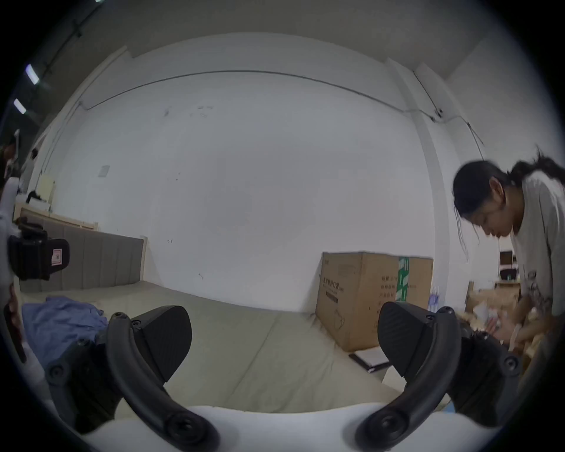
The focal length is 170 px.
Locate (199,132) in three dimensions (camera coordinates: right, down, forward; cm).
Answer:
(-83.3, -94.3, 138.9)

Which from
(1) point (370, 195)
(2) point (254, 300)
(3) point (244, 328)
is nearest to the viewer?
(3) point (244, 328)

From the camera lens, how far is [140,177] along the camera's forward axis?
49.36 inches

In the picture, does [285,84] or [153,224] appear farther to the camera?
[285,84]

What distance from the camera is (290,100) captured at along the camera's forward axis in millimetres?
1550

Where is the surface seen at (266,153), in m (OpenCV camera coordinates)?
(-0.138, -0.652, 1.398)

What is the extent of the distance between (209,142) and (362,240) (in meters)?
1.67

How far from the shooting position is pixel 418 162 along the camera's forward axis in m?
1.59

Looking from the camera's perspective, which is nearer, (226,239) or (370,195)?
(226,239)

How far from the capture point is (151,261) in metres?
1.15

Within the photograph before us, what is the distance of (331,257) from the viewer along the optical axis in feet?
3.61

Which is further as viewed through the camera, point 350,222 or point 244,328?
point 350,222

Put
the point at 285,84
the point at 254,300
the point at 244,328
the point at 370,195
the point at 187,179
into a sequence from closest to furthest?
the point at 244,328 → the point at 254,300 → the point at 187,179 → the point at 370,195 → the point at 285,84

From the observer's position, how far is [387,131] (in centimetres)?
162.1

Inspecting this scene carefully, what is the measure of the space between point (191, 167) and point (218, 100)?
3.059 ft

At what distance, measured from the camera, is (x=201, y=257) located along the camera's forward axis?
1.21 meters

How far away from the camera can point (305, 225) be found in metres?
1.32

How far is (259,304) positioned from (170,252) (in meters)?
0.84

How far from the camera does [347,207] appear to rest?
137.3cm

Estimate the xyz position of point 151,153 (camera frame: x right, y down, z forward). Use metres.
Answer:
(-1.387, -0.768, 1.305)

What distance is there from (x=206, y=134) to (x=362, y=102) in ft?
6.55

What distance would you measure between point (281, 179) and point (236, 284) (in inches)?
36.25

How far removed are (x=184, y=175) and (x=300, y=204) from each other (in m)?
1.07
